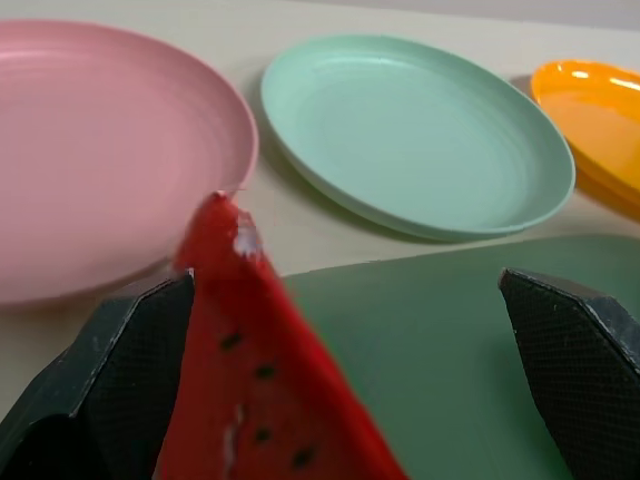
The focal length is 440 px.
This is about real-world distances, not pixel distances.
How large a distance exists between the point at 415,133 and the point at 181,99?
15.3 centimetres

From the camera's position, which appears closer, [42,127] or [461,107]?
[42,127]

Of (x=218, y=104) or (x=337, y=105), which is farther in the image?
(x=337, y=105)

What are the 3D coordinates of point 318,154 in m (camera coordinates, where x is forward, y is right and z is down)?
(0.255, -0.001, -0.050)

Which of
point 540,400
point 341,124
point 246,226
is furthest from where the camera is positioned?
point 341,124

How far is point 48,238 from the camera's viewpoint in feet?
0.577

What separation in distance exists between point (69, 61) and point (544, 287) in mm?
288

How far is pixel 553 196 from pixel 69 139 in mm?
269

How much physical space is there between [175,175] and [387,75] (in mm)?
196

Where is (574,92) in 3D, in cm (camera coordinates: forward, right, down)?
(38.7, 22.4, -13.0)

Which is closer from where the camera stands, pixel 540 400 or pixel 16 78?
pixel 540 400

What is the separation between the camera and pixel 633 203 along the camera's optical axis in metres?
0.276

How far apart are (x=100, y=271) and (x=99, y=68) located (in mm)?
159

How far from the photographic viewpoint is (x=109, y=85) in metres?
0.258

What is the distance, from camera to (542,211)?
247mm

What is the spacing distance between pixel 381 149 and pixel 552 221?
0.115 meters

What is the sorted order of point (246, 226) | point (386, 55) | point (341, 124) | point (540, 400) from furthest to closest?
point (386, 55) → point (341, 124) → point (246, 226) → point (540, 400)

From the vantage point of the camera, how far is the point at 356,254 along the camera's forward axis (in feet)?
0.707

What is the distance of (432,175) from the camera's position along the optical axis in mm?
270

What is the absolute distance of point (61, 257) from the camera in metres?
0.170

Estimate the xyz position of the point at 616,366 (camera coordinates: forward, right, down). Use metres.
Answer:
(0.065, 0.044, 0.019)

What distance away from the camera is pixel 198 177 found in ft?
0.721

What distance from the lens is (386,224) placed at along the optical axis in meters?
0.221
